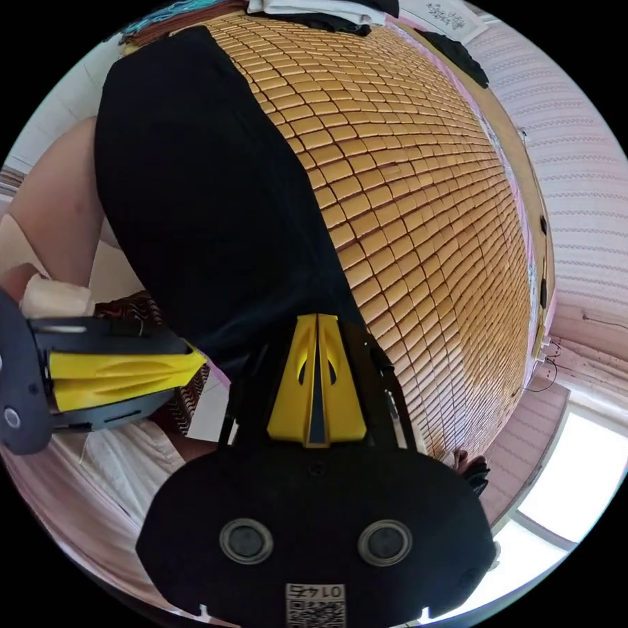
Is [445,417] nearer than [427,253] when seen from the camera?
No

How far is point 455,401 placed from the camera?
37.0 cm

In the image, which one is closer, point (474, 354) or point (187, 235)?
point (187, 235)

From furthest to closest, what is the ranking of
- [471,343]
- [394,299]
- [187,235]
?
1. [471,343]
2. [394,299]
3. [187,235]

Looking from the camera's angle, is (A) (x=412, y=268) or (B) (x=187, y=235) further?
(A) (x=412, y=268)

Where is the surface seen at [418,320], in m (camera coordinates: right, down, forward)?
(0.170, 0.011, 0.289)

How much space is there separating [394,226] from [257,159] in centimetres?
20.5

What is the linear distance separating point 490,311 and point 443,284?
23.5cm

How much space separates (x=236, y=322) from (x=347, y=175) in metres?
0.235

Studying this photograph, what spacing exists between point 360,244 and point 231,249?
160 millimetres

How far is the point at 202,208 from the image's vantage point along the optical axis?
17.2 centimetres

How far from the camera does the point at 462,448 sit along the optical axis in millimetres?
453

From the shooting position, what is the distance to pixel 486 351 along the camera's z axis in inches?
15.50

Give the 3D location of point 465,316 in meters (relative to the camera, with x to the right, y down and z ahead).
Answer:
(0.318, 0.003, 0.331)

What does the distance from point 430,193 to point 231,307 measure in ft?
1.215

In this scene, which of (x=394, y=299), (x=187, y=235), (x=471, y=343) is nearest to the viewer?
(x=187, y=235)

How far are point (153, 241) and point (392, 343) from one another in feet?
1.122

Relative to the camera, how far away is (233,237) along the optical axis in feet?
0.612

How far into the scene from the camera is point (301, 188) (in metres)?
0.194

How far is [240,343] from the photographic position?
214 millimetres

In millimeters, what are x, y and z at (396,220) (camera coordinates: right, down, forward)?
(123, -141, 254)

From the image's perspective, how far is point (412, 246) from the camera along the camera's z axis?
26.8 centimetres

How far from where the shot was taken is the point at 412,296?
0.281m
